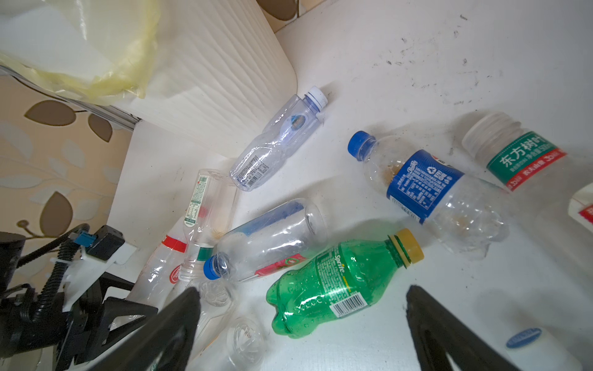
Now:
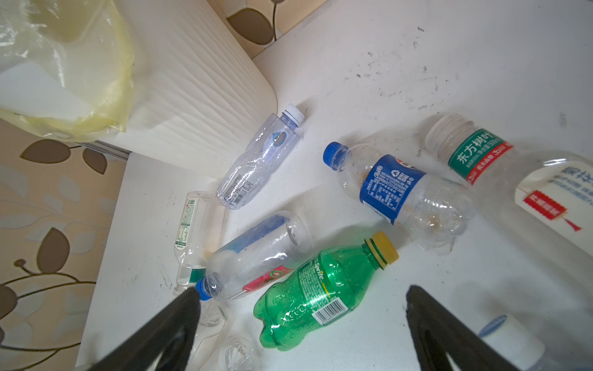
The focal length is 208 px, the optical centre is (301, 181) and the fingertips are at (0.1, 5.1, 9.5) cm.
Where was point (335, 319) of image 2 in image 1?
[352, 313]
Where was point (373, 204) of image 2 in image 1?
[402, 200]
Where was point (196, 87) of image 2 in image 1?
[220, 57]
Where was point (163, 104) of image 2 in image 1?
[184, 72]
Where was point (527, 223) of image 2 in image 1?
[577, 237]
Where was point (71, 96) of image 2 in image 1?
[92, 51]
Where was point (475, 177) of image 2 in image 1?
[518, 183]
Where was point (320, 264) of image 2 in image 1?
[341, 257]
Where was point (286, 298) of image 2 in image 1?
[301, 287]
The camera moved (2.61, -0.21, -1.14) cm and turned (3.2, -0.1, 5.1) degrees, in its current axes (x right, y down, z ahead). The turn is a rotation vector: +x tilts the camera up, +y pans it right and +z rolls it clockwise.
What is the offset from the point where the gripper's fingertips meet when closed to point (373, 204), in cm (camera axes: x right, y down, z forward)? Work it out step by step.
In image 1: (402, 200)
Lens distortion: small
With the camera's turn undone = (402, 200) rotated by (-3.2, 0.1, -5.1) degrees = (405, 203)
Parallax in x = 405 - 373 = 32 px
Pixels from centre = 405 - 301 = 104 px
Depth = (focal length * move right - pixels from centre * move ahead) / parallax = (208 * 2.61 - 104 * (-1.14)) / 32 = (542.88 - (-118.56)) / 32 = 661.44 / 32 = 20.7 cm
Right of the camera ~ 7.2 cm
Down from the camera ~ 2.1 cm
Offset = (right, down, depth) - fingertips = (7.2, 2.1, 20.7) - (0.1, 5.1, 9.5) = (7.1, -3.0, 11.2) cm
Between the fingers? no
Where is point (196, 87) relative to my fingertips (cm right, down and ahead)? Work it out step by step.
In image 1: (220, 57)
Lens distortion: small
With the camera's turn undone = (220, 57) rotated by (-3.2, 0.1, -5.1) degrees = (213, 80)
Parallax in x = 213 - 196 = 17 px
Pixels from centre = 213 - 301 = -88 px
Depth = (focal length * move right - pixels from centre * move ahead) / parallax = (208 * 2.61 - (-88) * (-1.14)) / 17 = (542.88 - 100.32) / 17 = 442.56 / 17 = 26.0 cm
Right of the camera ~ -13.0 cm
Down from the camera ~ -11.1 cm
Offset = (right, down, depth) - fingertips = (-13.0, -11.1, 26.0) - (0.1, 5.1, 9.5) = (-13.1, -16.2, 16.5) cm
Between the fingers? no
